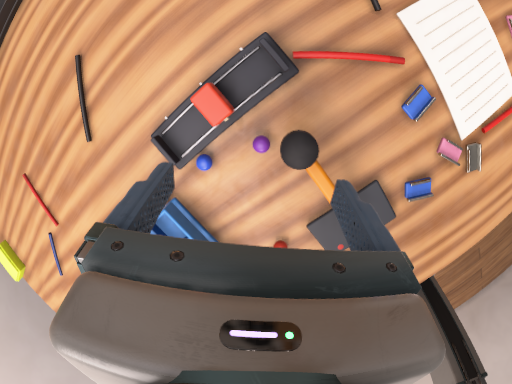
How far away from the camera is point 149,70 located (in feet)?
0.99

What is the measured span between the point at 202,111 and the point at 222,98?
2.9 centimetres

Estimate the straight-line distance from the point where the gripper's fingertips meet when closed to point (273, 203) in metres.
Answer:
0.21

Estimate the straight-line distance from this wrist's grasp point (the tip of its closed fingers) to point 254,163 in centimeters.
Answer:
18.4

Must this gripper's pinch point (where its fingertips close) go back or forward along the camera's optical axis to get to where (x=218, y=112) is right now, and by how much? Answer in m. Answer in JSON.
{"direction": "forward", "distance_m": 0.111}

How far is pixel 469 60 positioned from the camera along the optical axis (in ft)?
0.76

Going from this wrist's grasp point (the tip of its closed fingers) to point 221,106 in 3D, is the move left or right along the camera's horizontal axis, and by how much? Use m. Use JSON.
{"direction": "left", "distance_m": 0.040}

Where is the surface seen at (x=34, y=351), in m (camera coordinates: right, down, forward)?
(-1.224, 0.881, 0.732)

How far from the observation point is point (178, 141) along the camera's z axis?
0.33 meters

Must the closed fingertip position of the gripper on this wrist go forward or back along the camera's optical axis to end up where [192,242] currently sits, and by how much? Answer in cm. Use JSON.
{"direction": "back", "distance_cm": 8.8}

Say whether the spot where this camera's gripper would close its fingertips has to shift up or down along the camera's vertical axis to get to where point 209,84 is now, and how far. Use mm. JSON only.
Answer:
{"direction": "up", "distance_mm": 120}

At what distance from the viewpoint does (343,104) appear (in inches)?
11.74

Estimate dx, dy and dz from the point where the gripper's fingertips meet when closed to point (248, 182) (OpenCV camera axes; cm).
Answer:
(-1.0, -0.8, 19.3)

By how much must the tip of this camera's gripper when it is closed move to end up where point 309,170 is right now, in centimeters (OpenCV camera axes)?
(6.4, -1.9, 11.8)

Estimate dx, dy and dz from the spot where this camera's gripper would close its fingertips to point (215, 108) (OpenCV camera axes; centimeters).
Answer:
(-4.7, -9.2, 10.9)

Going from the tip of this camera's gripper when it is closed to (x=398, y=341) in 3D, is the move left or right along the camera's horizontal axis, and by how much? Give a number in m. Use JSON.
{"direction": "right", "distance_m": 0.038}

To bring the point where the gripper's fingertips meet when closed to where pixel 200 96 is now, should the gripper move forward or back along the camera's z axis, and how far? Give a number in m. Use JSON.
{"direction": "forward", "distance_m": 0.105}

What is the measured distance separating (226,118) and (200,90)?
0.157ft

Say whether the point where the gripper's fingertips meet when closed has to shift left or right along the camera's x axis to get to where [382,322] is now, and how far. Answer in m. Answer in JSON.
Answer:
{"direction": "right", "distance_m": 0.035}

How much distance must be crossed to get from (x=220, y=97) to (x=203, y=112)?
27 mm
